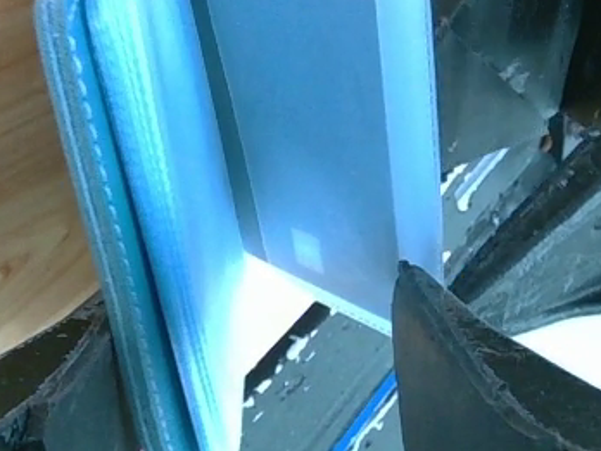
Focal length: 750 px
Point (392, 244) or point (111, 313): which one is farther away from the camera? point (392, 244)
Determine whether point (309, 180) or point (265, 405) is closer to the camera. point (309, 180)
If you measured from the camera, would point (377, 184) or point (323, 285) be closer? point (377, 184)
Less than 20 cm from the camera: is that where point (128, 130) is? yep
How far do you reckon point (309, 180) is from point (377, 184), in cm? 1.5 cm
